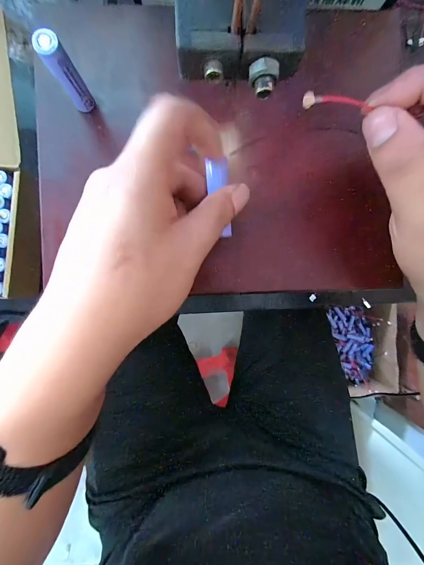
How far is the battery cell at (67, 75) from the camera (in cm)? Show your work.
Edges: (37, 29), (87, 113)
Real size ≈ 6.2 cm
Size in the image = √((87 − 37)² + (113 − 29)²) = 98 px
Focal length ≈ 260 px
Depth = focal length × real size ÷ size in the image = 260 × 6.2 ÷ 98 = 16.4 cm
